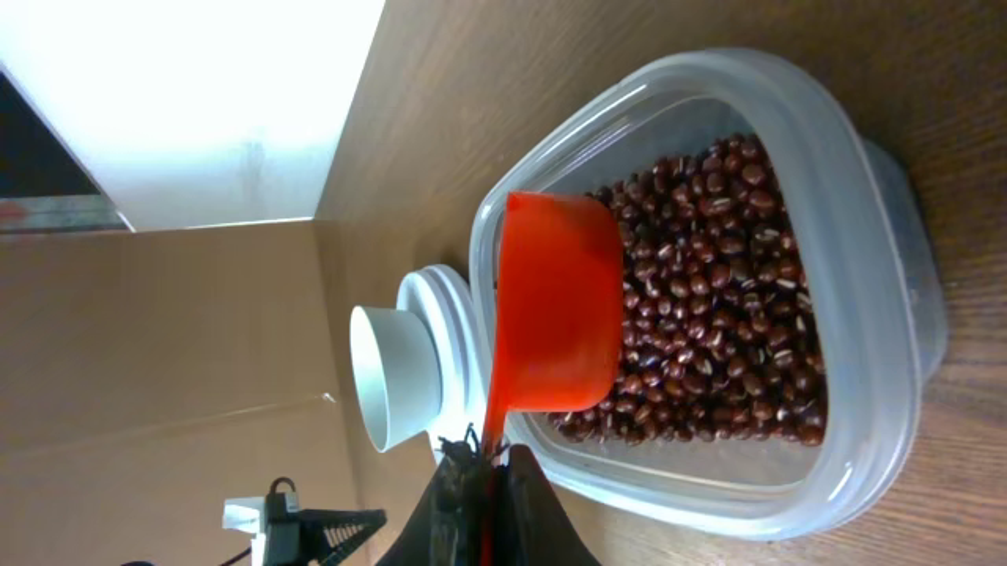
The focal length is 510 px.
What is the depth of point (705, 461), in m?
0.153
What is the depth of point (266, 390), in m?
1.128
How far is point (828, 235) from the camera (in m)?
0.093
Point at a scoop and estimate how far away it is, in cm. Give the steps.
Position in the image: (560, 244)
Edges: (498, 320), (620, 331)
Apparent size = sqrt((620 - 498)**2 + (331 - 320)**2) = 122 px
True size ~ 3.1 cm
Depth = focal length * true size / apparent size = 510 * 3.1 / 122 = 13.0 cm
